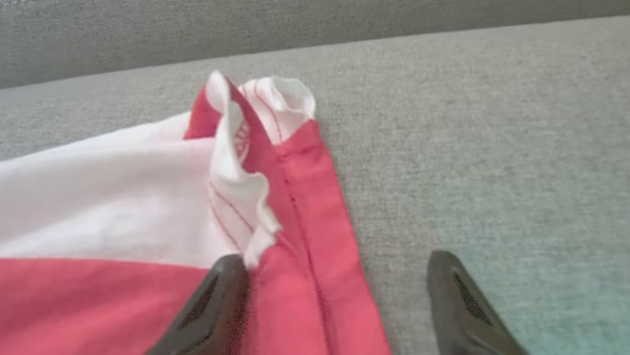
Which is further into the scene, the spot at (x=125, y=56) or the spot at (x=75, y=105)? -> the spot at (x=125, y=56)
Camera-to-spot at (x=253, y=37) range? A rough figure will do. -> 31 centimetres
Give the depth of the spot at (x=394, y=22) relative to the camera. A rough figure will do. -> 30 centimetres
